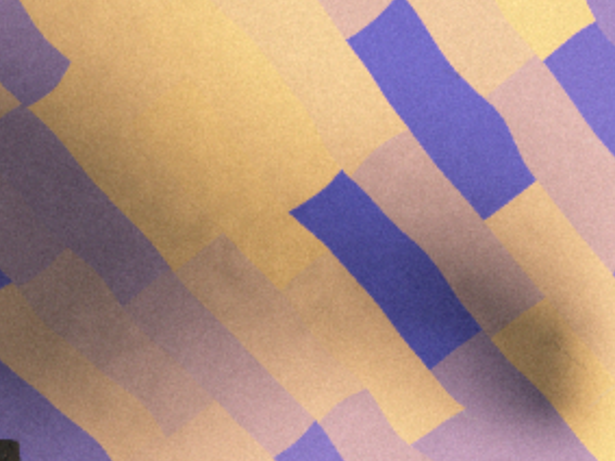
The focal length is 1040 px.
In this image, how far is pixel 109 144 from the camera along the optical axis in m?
0.150

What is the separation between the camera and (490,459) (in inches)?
6.41

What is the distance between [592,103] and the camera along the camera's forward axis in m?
0.149

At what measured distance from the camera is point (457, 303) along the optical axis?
15.6cm

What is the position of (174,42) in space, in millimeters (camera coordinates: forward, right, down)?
(146, -18, -26)

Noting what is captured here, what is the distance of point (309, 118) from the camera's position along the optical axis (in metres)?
0.149

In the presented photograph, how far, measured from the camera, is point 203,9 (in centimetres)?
14.5

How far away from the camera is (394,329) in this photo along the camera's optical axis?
15.7 centimetres

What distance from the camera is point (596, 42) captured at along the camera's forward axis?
0.147 m

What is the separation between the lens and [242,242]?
0.154 metres
